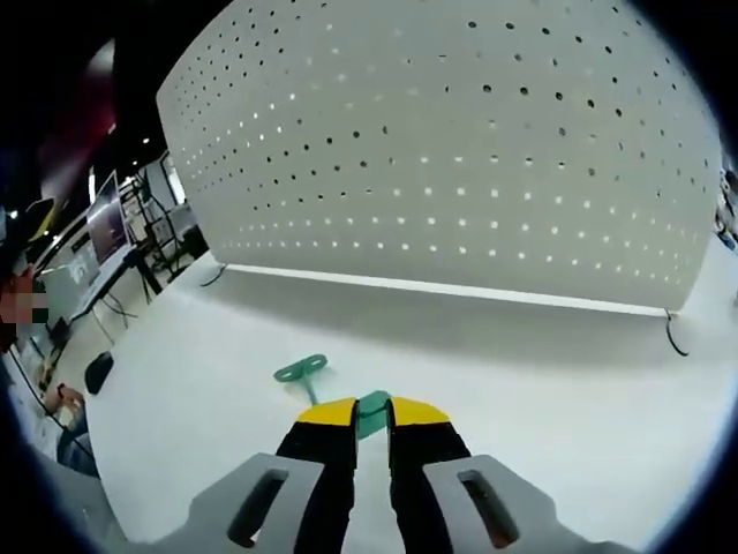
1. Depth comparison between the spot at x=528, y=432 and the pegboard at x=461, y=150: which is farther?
The more distant is the pegboard at x=461, y=150.
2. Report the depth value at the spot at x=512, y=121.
That's 11.4 cm.
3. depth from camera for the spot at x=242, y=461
Approximately 12.6 cm.
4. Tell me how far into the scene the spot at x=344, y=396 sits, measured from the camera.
Its depth is about 16.5 cm.
